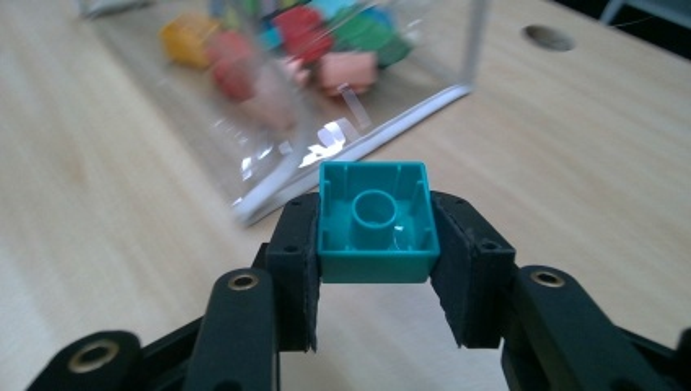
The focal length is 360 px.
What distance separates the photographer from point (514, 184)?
0.22 m

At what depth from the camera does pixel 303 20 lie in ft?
0.76

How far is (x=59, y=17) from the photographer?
27.9 cm

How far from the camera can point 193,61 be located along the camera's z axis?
24.6cm

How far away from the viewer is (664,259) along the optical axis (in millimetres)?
197

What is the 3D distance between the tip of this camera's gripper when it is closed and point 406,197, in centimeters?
1.7

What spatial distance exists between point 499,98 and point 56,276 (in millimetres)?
296

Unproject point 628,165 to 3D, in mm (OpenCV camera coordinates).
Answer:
(195, -21, 243)

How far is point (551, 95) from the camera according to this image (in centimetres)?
28.5

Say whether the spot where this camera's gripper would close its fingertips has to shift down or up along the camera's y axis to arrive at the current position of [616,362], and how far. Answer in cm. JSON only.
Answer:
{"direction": "down", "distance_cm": 1.6}

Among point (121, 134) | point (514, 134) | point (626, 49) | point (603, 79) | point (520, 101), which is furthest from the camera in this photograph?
point (626, 49)

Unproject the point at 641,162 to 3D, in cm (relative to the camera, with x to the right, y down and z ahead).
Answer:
(20.8, -2.4, 24.7)

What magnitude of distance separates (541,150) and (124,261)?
257 millimetres

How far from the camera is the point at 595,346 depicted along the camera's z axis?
0.168ft

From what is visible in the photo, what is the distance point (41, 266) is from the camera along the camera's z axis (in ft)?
0.52

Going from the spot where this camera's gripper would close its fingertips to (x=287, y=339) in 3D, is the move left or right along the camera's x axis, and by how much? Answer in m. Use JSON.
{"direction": "left", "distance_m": 0.020}

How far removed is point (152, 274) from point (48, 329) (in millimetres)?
41

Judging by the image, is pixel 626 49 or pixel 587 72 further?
pixel 626 49

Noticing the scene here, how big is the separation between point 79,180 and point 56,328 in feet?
0.26

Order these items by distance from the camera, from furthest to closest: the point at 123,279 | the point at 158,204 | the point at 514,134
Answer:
1. the point at 514,134
2. the point at 158,204
3. the point at 123,279

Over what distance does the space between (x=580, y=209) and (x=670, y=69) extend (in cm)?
24.2

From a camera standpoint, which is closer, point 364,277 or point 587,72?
point 364,277

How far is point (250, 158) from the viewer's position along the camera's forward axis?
20.9 centimetres

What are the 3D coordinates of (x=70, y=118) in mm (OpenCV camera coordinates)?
(-166, -47, 213)

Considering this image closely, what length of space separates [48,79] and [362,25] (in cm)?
21.0

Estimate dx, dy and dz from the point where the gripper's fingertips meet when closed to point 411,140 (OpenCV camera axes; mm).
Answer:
(35, -42, 121)

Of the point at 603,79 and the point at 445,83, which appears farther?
the point at 603,79
